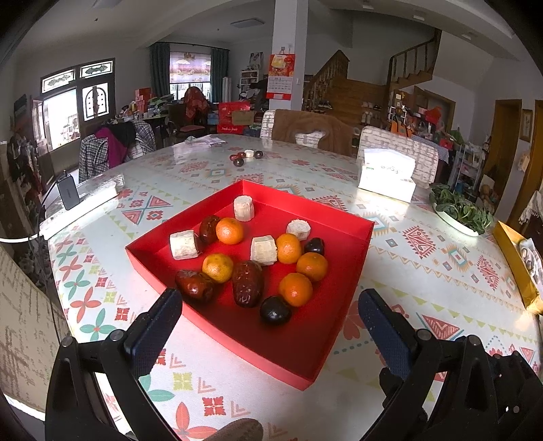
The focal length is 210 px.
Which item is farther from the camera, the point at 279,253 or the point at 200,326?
the point at 279,253

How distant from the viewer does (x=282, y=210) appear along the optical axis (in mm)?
341

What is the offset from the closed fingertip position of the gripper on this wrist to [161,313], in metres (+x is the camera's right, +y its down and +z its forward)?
(-0.048, 0.003, -0.052)

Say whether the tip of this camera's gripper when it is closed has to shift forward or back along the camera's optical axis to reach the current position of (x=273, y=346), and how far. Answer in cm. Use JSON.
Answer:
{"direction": "forward", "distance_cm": 3.0}

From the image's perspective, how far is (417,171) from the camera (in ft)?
2.523

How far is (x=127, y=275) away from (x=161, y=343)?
0.189 m

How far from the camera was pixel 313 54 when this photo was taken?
333.1 cm

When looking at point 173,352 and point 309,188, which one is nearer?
point 173,352

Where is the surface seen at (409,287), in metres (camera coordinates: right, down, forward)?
(0.177, 0.075, 0.217)

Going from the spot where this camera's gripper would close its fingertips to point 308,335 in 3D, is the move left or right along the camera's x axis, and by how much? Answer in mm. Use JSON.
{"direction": "right", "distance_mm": 34}

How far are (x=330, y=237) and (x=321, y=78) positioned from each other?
4.046 m

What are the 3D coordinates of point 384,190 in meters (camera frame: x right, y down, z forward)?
(0.261, -0.089, 0.427)

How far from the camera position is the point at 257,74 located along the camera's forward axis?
4.974 meters

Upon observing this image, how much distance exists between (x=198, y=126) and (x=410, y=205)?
3553 mm

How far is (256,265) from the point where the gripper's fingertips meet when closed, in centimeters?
7.6

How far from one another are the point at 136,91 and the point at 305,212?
451.9 cm

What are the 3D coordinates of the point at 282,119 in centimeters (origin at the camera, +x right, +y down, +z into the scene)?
(6.0, -54.8, 94.5)

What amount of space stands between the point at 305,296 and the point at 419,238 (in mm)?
272

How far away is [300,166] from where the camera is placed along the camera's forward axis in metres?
0.546

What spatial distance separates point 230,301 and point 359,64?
520.7cm

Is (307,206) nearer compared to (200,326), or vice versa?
(200,326)

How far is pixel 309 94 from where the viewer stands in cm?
301.7

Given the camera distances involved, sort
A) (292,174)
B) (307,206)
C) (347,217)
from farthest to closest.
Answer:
1. (292,174)
2. (307,206)
3. (347,217)

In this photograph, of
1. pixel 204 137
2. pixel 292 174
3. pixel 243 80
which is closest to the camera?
pixel 292 174

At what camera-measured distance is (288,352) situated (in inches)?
6.16

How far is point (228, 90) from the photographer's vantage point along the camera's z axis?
5.438 meters

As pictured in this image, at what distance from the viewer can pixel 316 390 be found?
0.128m
